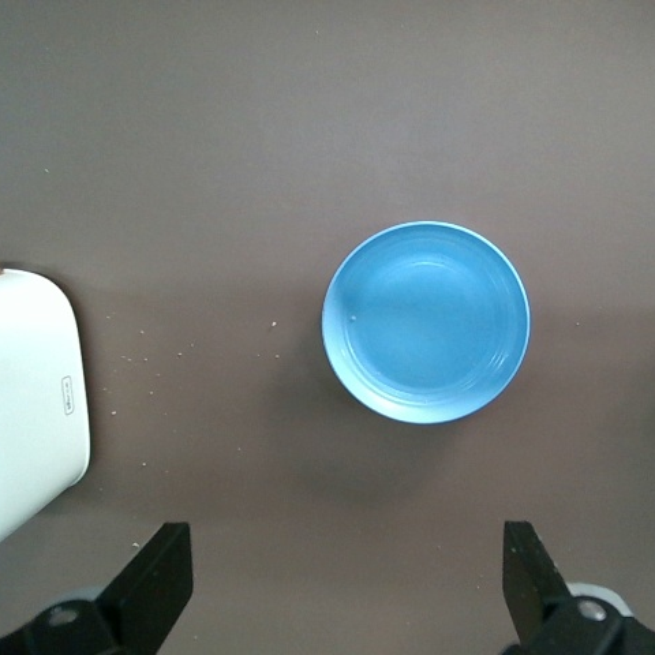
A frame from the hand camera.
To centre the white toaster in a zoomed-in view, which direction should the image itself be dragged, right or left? right
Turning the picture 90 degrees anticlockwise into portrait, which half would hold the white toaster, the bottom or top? bottom
